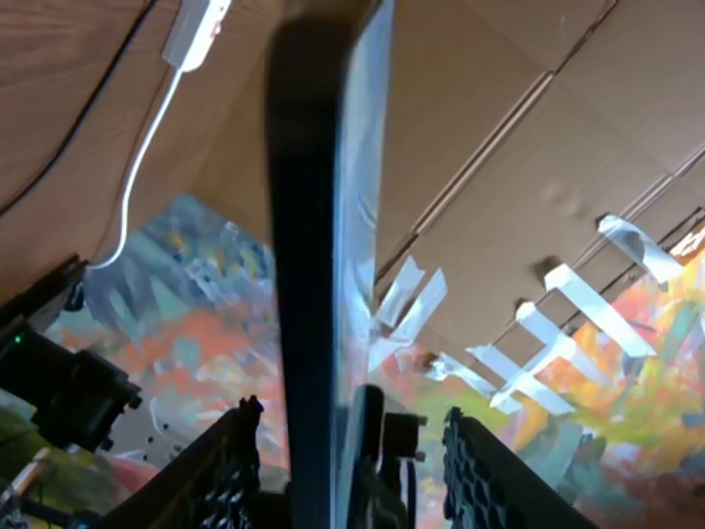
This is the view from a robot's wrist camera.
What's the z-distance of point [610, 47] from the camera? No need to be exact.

792 millimeters

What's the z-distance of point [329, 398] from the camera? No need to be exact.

77 millimeters

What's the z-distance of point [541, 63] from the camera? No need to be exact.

816 millimeters

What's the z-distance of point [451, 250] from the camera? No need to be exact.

1006 millimeters

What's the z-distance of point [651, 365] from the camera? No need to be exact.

1090 millimeters

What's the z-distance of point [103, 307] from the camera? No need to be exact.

1181 millimeters

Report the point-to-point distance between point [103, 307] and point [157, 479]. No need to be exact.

1260 millimeters

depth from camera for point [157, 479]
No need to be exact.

67 millimeters

